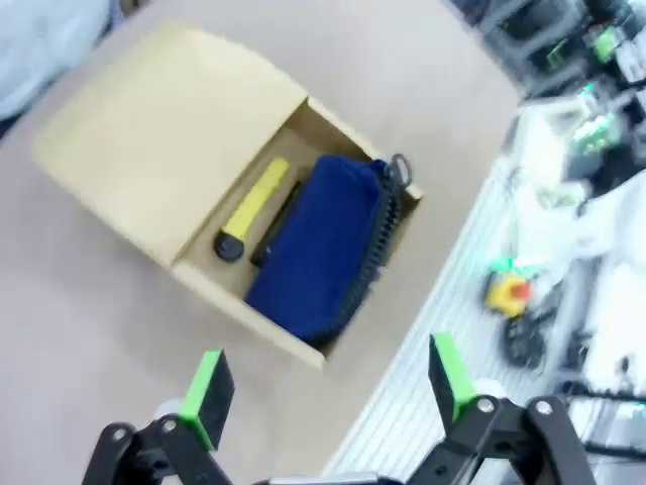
open gripper how much for the pencil case at (318, 237)?
Answer: 11.2cm
Longest visible extent of the pencil case at (318, 237)?
Answer: 20.7cm
How far is it from the pencil case at (318, 237) over to the utility knife at (249, 207)?
Answer: 9.7cm
What's the range from the camera to the utility knife at (249, 207)?
Answer: 42.1cm
